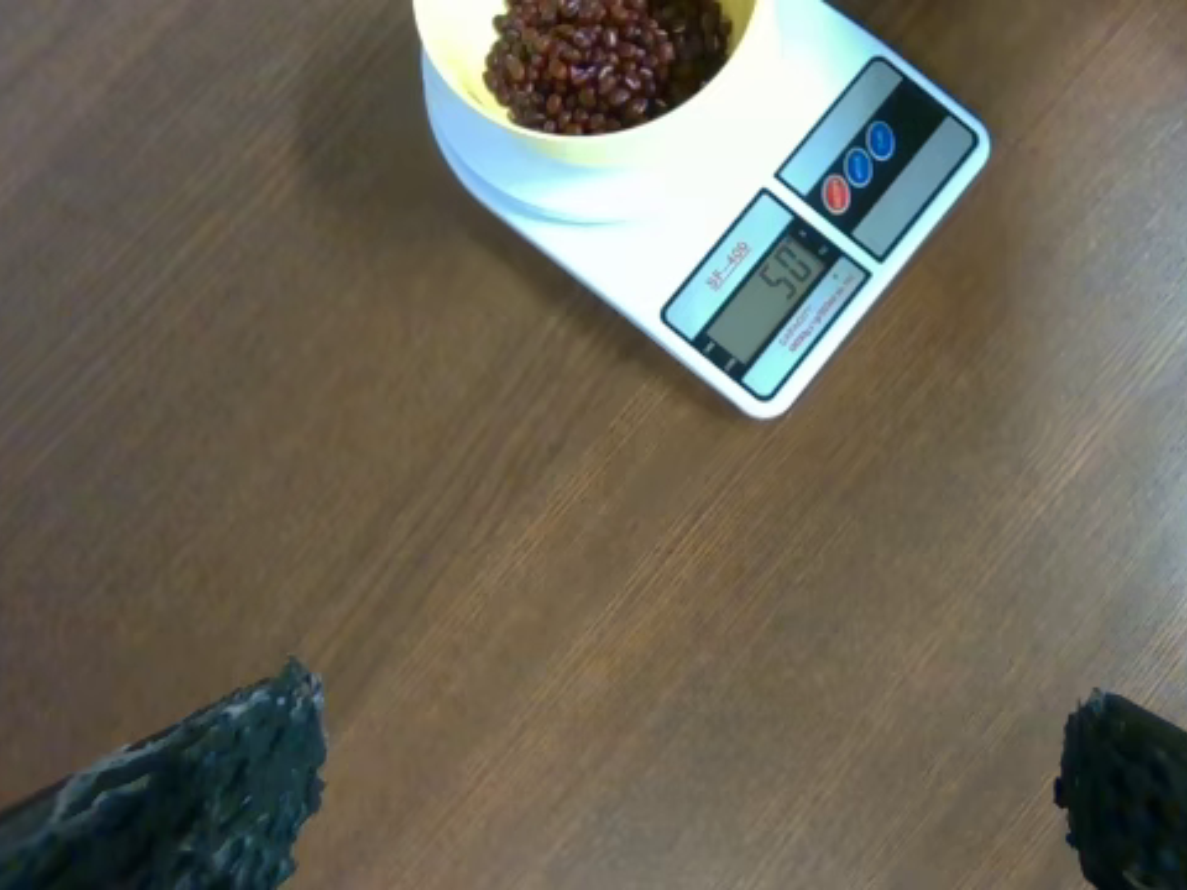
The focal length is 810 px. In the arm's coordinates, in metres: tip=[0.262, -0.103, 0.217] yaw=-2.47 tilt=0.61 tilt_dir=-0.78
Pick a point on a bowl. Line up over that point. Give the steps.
Bowl: at (587, 149)
Going straight down, the gripper lands at: (748, 618)
Error right in the picture ≈ -0.052 m
Error up in the picture ≈ 0.158 m
Picture right, in the arm's axes = (cos(yaw), sin(yaw)) = (cos(-2.47), sin(-2.47)) = (-0.783, -0.622)
Picture up, in the arm's axes = (-sin(yaw), cos(yaw)) = (0.622, -0.783)
Move = error right * picture right + error up * picture up = -0.052 * (-0.783, -0.622) + 0.158 * (0.622, -0.783) = (0.139, -0.091) m
Goal = tip + move = (0.262, -0.103) + (0.139, -0.091) = (0.401, -0.194) m
Length of the move = sqrt(0.139^2 + (-0.091)^2) = 0.166 m
Lined up to begin with (within 0.02 m)? 0.166 >= 0.02, so no
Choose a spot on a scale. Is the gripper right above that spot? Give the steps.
Scale: at (745, 248)
Going straight down, the gripper lands at: (748, 618)
Error right in the picture ≈ -0.001 m
Error up in the picture ≈ 0.145 m
Picture right, in the arm's axes = (cos(yaw), sin(yaw)) = (cos(-2.47), sin(-2.47)) = (-0.783, -0.622)
Picture up, in the arm's axes = (-sin(yaw), cos(yaw)) = (0.622, -0.783)
Move = error right * picture right + error up * picture up = -0.001 * (-0.783, -0.622) + 0.145 * (0.622, -0.783) = (0.091, -0.113) m
Goal = tip + move = (0.262, -0.103) + (0.091, -0.113) = (0.353, -0.216) m
Length of the move = sqrt(0.091^2 + (-0.113)^2) = 0.145 m
Lined up (within 0.02 m)? 0.145 >= 0.02, so no
